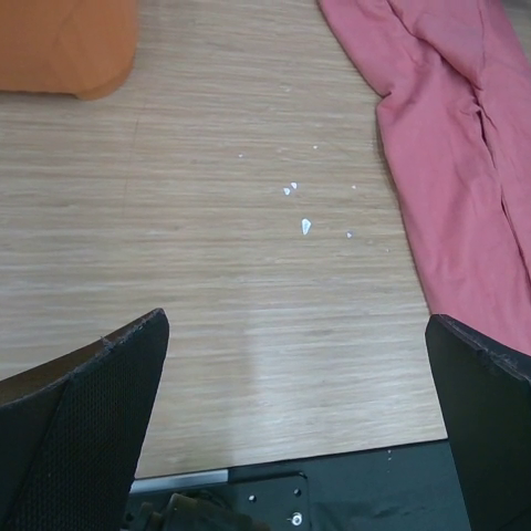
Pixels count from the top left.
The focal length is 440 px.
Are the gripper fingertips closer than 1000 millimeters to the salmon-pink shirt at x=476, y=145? yes
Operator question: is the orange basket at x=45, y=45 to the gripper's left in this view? yes
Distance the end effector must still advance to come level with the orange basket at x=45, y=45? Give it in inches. 10.2 inches
